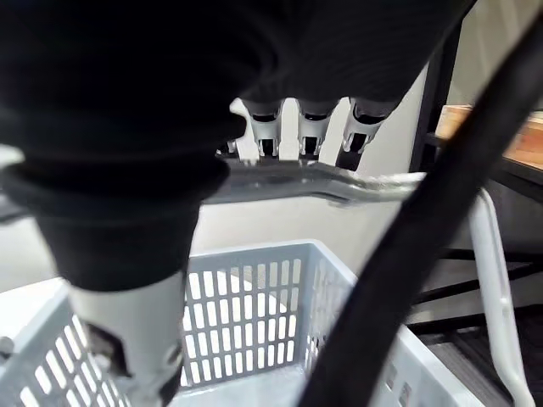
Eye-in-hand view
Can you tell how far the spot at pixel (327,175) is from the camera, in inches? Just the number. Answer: 4.5
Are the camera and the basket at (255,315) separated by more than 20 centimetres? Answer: Yes
